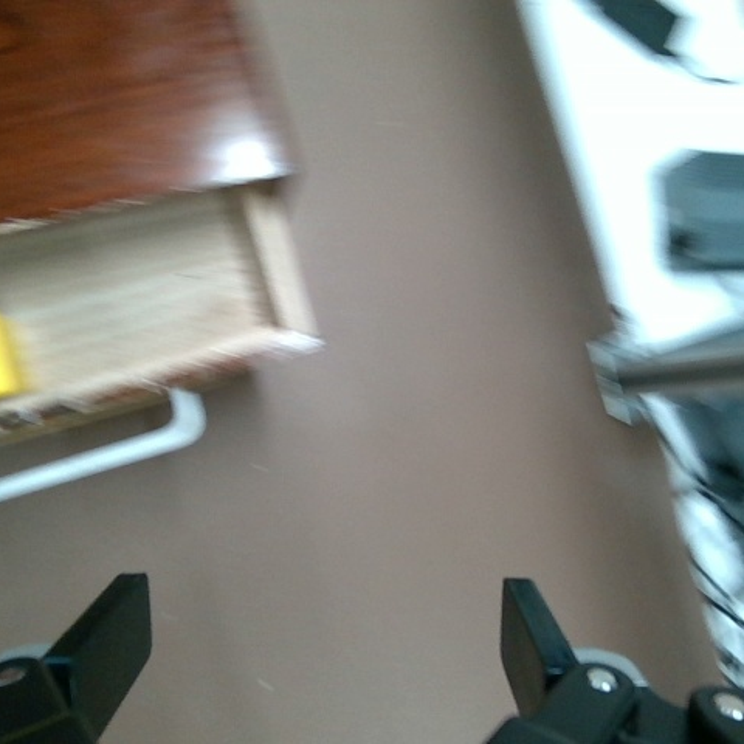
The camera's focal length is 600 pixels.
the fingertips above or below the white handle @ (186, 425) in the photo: below
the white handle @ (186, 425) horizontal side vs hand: left
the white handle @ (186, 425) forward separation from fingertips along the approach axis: 22 centimeters
